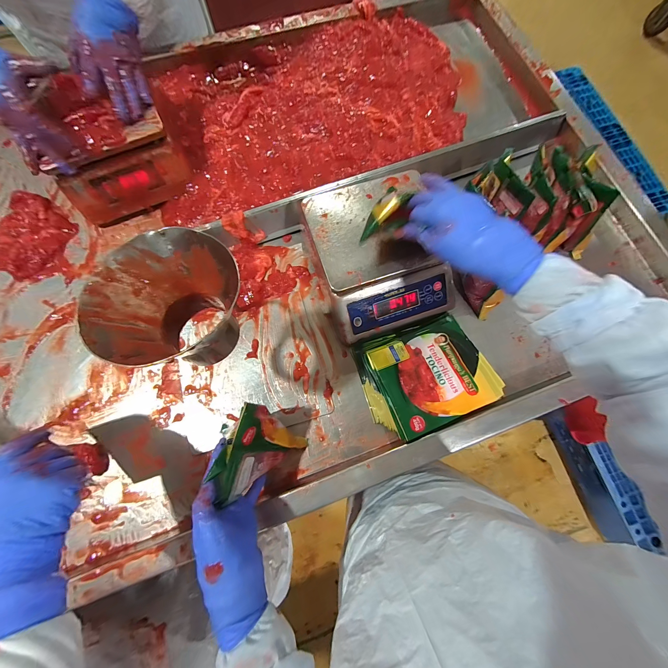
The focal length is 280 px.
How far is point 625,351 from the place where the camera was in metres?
0.248

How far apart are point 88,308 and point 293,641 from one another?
412 mm

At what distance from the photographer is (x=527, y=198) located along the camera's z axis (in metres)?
0.484

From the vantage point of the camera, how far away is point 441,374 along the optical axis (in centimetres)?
48.1

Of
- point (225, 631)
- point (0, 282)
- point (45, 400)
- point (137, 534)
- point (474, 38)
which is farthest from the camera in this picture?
point (474, 38)

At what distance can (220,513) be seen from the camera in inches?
13.33

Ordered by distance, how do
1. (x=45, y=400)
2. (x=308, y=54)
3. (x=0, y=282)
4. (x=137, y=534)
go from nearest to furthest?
(x=137, y=534) < (x=45, y=400) < (x=0, y=282) < (x=308, y=54)

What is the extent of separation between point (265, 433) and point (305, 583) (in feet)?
3.413

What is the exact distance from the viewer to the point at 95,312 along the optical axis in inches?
10.94

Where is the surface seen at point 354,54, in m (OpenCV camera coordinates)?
(0.049, -0.667, 0.673)

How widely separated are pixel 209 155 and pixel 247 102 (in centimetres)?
16.2

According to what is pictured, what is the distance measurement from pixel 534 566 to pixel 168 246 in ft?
1.373

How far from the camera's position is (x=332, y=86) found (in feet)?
2.165

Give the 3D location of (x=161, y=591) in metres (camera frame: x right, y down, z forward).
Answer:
(-0.329, 0.490, 0.536)

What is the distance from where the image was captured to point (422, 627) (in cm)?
18.4

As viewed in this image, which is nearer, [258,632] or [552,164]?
[258,632]

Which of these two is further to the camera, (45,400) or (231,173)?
(231,173)

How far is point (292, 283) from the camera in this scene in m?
0.572

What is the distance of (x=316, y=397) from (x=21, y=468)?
1.178ft

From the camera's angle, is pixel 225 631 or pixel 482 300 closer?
pixel 225 631

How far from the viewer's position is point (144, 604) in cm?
49.8

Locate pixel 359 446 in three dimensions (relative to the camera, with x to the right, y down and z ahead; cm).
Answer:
(4.4, 19.3, 48.0)

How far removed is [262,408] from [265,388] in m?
0.083
